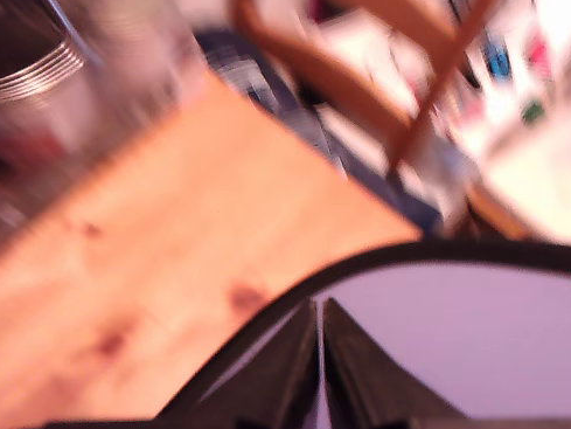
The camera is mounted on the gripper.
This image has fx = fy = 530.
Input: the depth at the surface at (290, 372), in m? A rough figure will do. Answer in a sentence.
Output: Seen from the camera, the surface at (290, 372) lies at a depth of 0.09 m.
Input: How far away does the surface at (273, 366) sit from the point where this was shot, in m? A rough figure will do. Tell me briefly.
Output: The surface at (273, 366) sits 0.10 m from the camera.
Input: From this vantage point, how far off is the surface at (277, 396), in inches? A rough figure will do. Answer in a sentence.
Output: The surface at (277, 396) appears at a camera distance of 3 in.
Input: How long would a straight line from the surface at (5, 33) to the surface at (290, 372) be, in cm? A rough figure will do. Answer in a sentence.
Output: The 3D distance between the surface at (5, 33) and the surface at (290, 372) comes to 36 cm.
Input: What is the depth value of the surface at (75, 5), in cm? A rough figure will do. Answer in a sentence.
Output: Seen from the camera, the surface at (75, 5) lies at a depth of 39 cm.
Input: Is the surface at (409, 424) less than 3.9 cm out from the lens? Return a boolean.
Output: False
